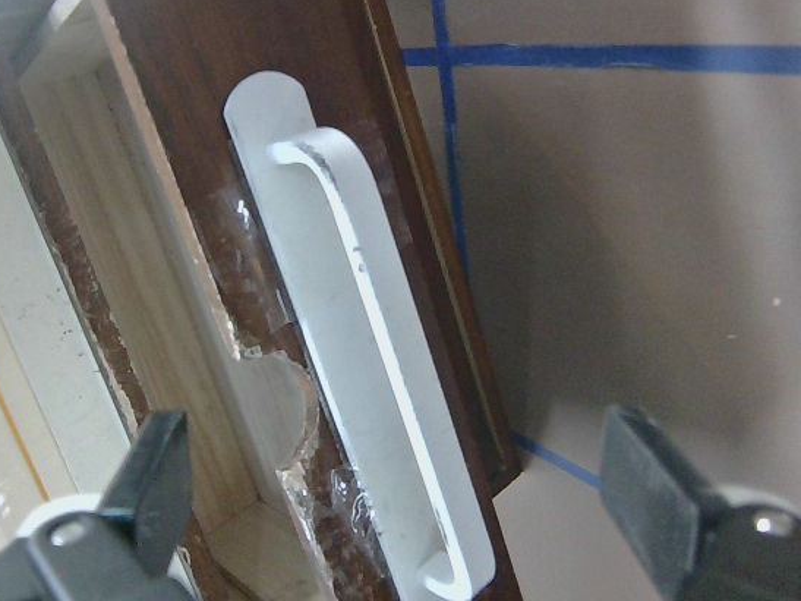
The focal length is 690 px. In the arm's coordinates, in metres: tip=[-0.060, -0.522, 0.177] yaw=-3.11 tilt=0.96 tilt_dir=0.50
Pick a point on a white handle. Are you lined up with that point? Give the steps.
White handle: pixel (334, 189)
Spot straight below the gripper: (766, 180)
Gap right in the picture ≈ -0.051 m
Gap up in the picture ≈ 0.030 m
Picture right, in the arm's axes = (cos(yaw), sin(yaw)) = (cos(-3.11), sin(-3.11)) = (-1.000, -0.032)
Picture up, in the arm's axes = (-sin(yaw), cos(yaw)) = (0.032, -1.000)
Move = gap right × picture right + gap up × picture up = -0.051 × (-1.000, -0.032) + 0.030 × (0.032, -1.000) = (0.052, -0.028) m
Goal = tip + move = (-0.060, -0.522) + (0.052, -0.028) = (-0.008, -0.550) m
Distance to move = √(0.052² + (-0.028)²) = 0.059 m
Lined up (within 0.02 m)? 0.059 ≥ 0.02, so no
